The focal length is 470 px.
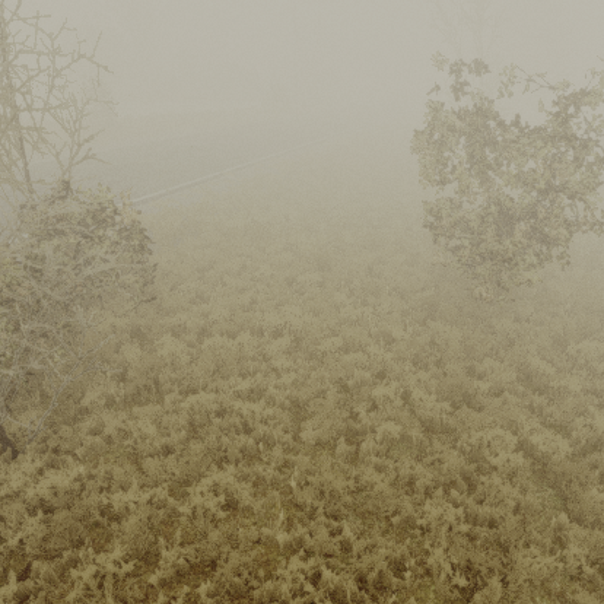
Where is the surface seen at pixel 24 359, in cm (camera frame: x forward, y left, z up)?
(900, 505, -109)

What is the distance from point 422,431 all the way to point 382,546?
8.48 ft

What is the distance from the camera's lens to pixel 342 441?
7438 mm

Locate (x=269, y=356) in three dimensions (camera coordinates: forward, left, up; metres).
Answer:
(9.55, 0.63, -1.13)

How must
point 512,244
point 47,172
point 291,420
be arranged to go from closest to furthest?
point 291,420 → point 512,244 → point 47,172

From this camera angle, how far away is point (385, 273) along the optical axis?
12779mm

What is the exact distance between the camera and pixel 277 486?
686cm

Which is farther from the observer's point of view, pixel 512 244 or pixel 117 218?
pixel 117 218

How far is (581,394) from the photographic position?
27.8 feet

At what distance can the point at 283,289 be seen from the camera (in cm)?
1222

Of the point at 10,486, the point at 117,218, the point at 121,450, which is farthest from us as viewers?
the point at 117,218

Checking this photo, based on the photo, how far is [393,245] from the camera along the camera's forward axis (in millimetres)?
15227

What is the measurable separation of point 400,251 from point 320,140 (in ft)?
70.5

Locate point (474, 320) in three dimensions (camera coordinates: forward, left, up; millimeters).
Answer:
(11265, -4325, -465)

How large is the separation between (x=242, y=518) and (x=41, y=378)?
464cm

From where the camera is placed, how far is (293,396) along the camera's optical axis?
8.27m

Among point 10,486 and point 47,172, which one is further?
point 47,172

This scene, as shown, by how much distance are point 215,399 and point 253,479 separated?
1.87 metres
